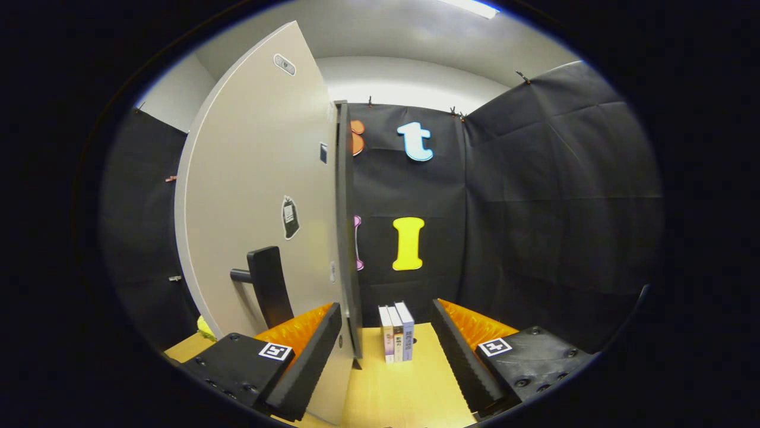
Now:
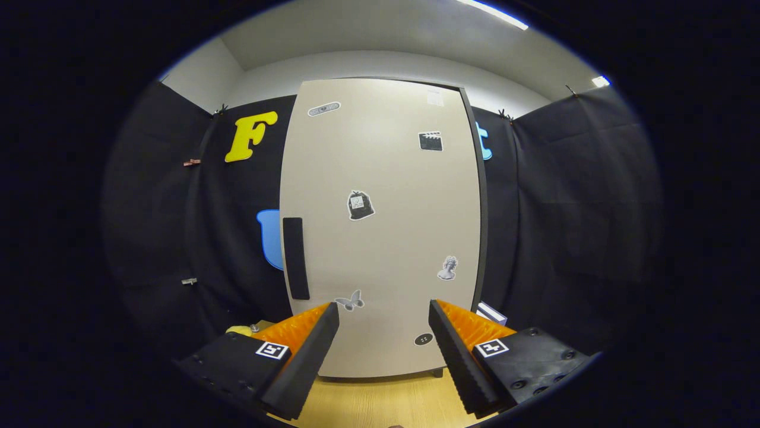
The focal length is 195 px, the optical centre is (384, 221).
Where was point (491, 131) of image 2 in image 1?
[437, 130]
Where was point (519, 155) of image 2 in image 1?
[468, 152]
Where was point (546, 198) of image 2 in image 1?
[496, 196]
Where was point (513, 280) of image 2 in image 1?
[465, 285]
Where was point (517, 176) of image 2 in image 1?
[465, 174]
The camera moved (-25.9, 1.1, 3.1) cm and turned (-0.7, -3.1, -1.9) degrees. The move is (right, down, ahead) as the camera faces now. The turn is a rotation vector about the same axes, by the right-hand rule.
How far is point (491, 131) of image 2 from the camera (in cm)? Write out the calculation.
Match in image 1: (437, 130)
Lens distortion: too large to triangulate
Estimated depth: about 87.4 cm
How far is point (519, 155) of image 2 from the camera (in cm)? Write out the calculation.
Match in image 1: (468, 152)
Lens distortion: too large to triangulate
Estimated depth: about 86.0 cm
